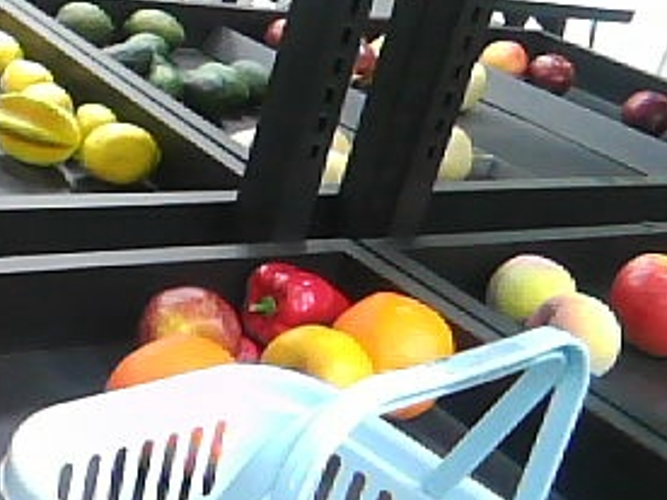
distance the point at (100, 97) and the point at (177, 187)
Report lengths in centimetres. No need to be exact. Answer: about 18 centimetres
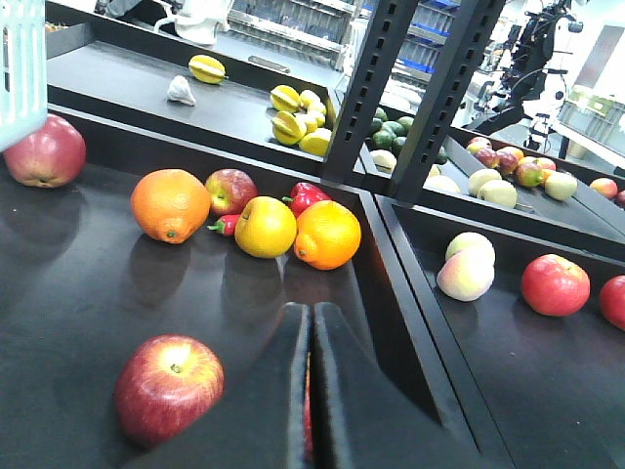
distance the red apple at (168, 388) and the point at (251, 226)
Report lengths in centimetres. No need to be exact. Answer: about 31 centimetres
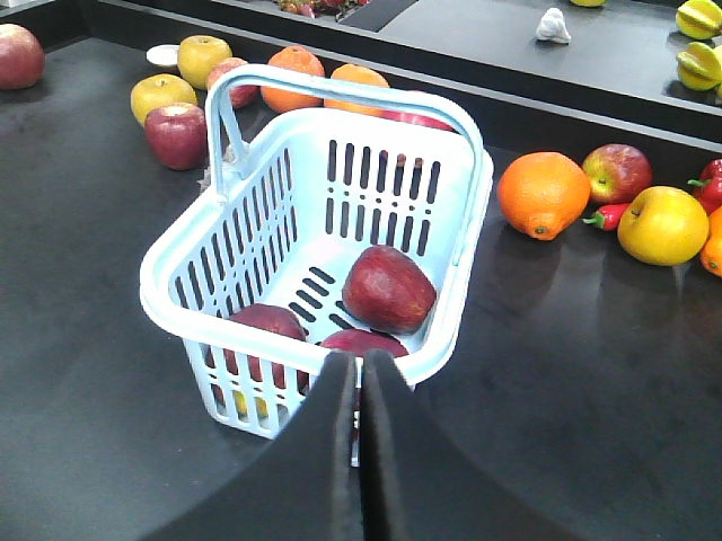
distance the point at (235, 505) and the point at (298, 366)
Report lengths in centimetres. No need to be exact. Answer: about 25 centimetres
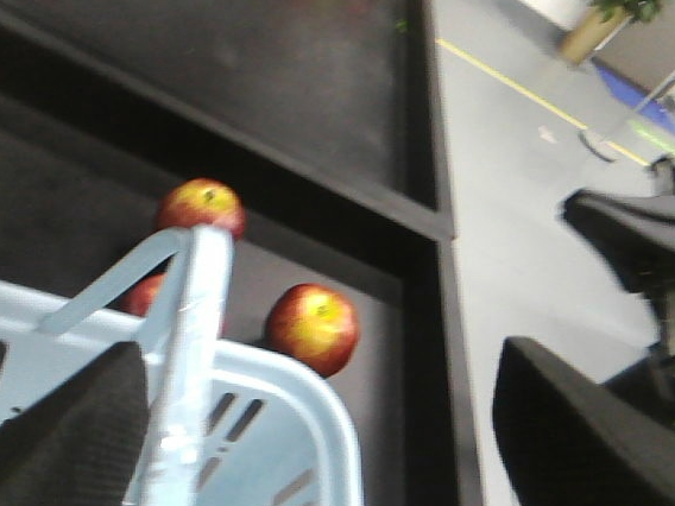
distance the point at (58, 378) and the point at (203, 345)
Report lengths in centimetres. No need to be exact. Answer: about 16 centimetres
